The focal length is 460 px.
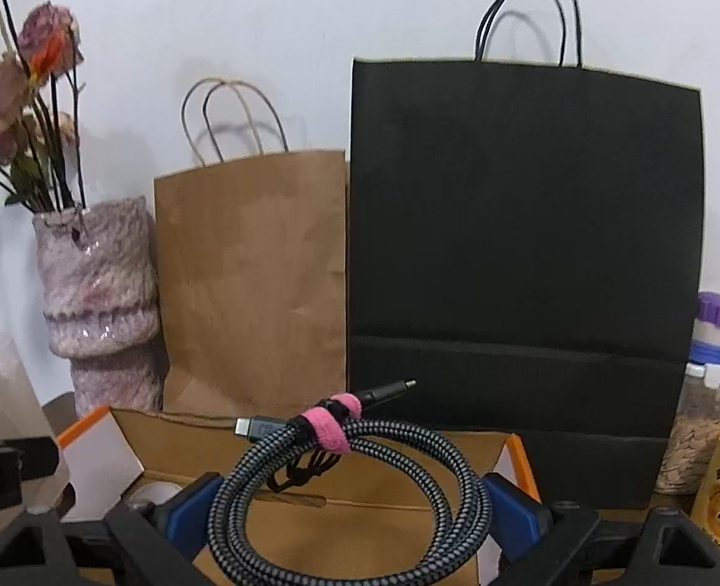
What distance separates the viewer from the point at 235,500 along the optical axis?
112 millimetres

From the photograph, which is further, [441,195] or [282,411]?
[282,411]

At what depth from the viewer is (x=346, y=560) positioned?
0.263 m

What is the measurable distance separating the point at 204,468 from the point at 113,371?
0.520 ft

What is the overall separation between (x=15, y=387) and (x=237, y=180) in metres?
0.273

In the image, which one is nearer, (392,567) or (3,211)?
(392,567)

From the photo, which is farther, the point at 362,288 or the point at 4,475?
the point at 362,288

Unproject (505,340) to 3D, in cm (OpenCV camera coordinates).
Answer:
(10.0, 3.1, 30.4)

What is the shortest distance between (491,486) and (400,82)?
0.264 m

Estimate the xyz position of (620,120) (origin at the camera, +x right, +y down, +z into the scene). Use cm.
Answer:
(17.1, -12.2, 25.6)

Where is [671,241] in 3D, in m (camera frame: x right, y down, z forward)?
(0.209, -0.044, 0.259)

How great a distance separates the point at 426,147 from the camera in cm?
29.5

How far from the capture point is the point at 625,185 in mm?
263

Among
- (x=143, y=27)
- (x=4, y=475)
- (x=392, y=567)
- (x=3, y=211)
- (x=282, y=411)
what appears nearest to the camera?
(x=4, y=475)

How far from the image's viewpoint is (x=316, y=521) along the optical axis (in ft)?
0.990

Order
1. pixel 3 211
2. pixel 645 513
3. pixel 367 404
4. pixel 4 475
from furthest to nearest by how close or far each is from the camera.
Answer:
pixel 3 211
pixel 645 513
pixel 367 404
pixel 4 475

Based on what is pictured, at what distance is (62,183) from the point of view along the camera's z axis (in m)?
0.389

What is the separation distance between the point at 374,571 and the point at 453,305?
18.4 cm

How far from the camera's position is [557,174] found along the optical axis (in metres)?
0.276

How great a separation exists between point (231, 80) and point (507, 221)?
0.313 metres

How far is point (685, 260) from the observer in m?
0.257

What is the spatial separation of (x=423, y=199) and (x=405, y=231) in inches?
0.98

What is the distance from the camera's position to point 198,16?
0.414 m
